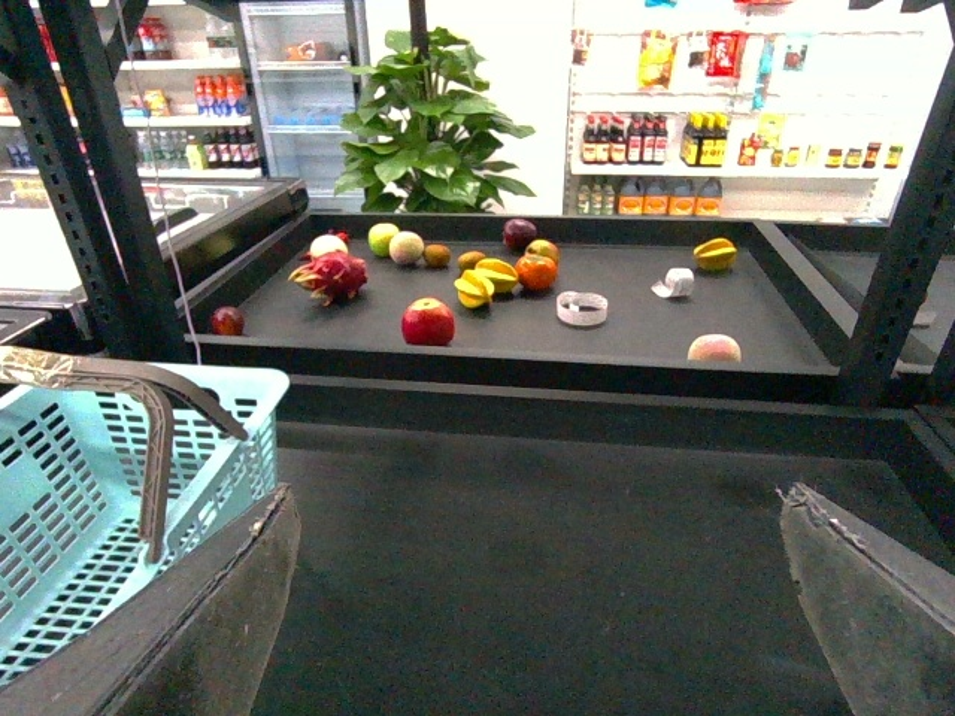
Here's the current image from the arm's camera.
the display tray near (757, 319) distance to camera (centimetres): 116
the red apple near (429, 319) distance to camera (centimetres): 103
the dragon fruit near (336, 275) distance to camera (centimetres): 121
direct distance the display tray near (757, 319)–the dragon fruit near (336, 275) (centimetres): 84
